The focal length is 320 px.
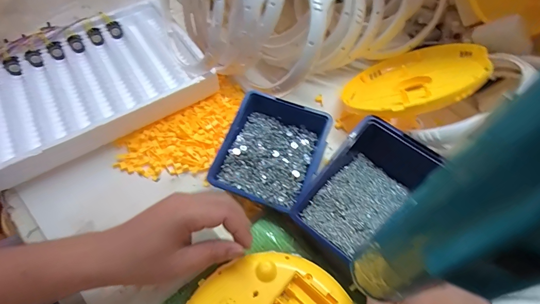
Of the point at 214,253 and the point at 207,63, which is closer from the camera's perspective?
the point at 214,253

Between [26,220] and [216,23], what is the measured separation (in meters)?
0.349

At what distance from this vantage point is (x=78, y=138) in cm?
39.9

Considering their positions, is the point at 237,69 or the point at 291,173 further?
the point at 237,69

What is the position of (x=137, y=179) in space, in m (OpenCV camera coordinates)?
(-0.180, 0.037, 0.427)

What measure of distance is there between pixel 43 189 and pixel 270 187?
0.299 m

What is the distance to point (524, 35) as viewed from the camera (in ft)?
1.402

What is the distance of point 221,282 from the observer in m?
0.314

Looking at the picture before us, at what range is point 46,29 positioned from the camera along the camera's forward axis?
1.727 feet

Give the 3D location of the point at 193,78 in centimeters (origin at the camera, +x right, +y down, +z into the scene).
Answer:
(-10.9, -10.5, 45.2)

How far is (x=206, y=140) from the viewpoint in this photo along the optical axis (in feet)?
1.459

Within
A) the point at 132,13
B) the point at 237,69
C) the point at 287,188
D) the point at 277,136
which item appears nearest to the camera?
the point at 287,188

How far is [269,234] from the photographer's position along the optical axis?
1.222ft

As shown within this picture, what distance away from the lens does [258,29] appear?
16.58 inches

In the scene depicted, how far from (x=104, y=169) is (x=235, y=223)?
0.787 feet

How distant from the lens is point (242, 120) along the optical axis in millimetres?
421

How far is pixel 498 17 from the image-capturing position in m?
0.429

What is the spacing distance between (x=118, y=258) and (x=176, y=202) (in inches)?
2.67

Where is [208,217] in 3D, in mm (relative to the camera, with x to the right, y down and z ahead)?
(-56, 60, 287)

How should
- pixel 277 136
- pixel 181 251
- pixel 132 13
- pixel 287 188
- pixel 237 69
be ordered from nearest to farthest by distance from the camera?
1. pixel 181 251
2. pixel 287 188
3. pixel 277 136
4. pixel 237 69
5. pixel 132 13

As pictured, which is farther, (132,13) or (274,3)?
(132,13)

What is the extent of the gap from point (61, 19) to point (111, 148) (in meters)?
0.336

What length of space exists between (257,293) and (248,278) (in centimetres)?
1.7
